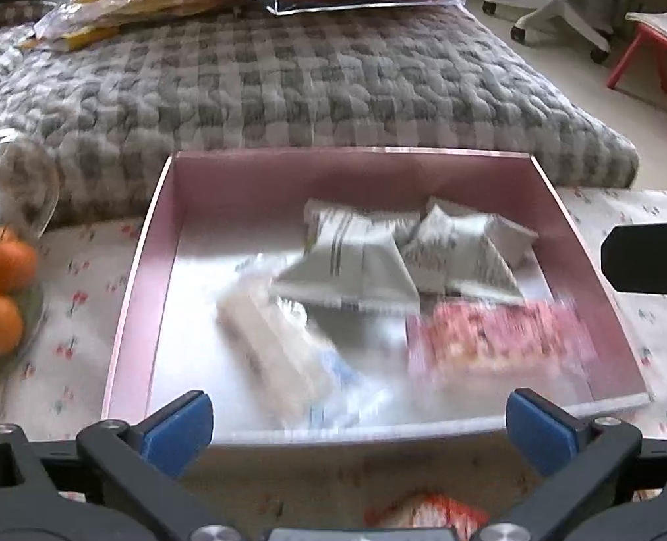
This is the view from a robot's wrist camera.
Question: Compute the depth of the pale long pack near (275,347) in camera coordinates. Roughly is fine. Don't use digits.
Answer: twenty-four centimetres

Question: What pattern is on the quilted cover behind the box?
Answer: It has a grey checked pattern.

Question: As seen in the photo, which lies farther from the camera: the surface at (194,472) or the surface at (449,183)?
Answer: the surface at (449,183)

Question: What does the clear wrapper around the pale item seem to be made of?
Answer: Plastic

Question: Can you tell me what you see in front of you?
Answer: I see a pink box holding several wrapped packets, set on a floral cloth beside a checked quilted cover, with my gripper's fingers in the foreground.

